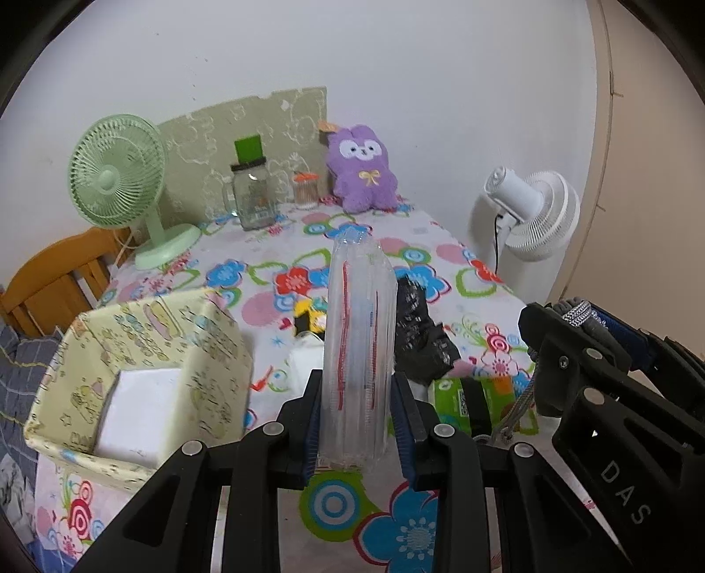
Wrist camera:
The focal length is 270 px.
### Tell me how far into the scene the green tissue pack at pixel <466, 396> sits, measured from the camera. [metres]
0.191 metres

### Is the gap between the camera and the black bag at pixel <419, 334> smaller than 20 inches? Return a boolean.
true

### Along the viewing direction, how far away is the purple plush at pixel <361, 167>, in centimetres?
49.4 centimetres

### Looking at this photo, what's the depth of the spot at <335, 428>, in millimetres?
101 millimetres

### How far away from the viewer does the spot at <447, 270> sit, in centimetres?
36.3 centimetres

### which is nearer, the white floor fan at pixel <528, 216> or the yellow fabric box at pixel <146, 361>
the yellow fabric box

